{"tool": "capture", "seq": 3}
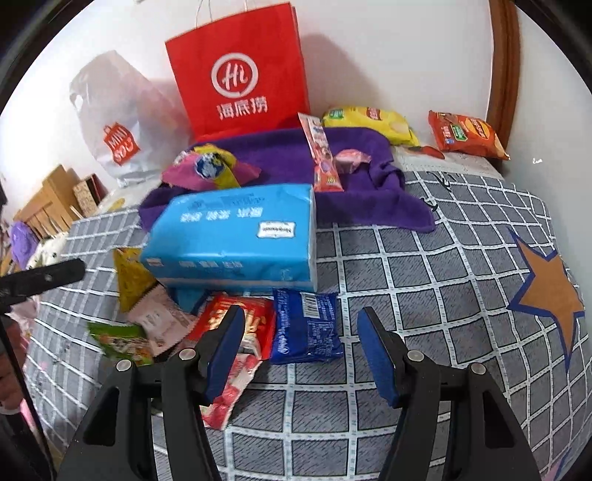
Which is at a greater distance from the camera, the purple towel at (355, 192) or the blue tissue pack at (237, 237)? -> the purple towel
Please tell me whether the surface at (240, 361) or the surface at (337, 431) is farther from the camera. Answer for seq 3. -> the surface at (240, 361)
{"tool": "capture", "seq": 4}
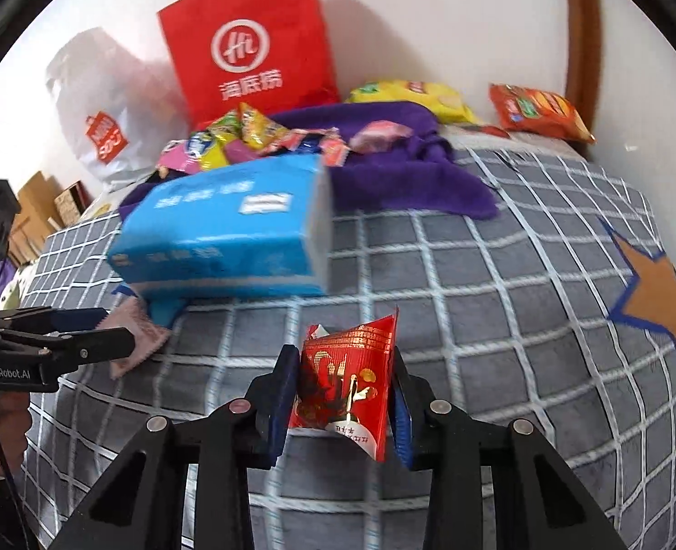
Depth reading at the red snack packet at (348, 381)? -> about 9.0 centimeters
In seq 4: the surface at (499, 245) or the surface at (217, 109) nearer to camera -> the surface at (499, 245)
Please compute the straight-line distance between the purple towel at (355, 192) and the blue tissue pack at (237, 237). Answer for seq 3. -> about 12.2 centimeters
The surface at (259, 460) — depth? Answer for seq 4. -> about 6.1 centimeters
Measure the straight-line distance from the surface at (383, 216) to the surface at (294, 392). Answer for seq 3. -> about 18.5 centimeters
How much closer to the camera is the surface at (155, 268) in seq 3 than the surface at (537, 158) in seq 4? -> 6.8 centimeters
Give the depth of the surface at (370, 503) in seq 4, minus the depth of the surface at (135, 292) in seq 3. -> -9.9 centimeters
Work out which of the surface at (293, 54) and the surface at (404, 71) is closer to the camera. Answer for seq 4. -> the surface at (293, 54)
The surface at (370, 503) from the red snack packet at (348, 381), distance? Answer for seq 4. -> about 5.8 centimeters
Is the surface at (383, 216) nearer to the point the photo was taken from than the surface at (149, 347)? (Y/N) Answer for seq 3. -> N
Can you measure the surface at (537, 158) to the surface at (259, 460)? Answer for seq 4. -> about 36.1 centimeters
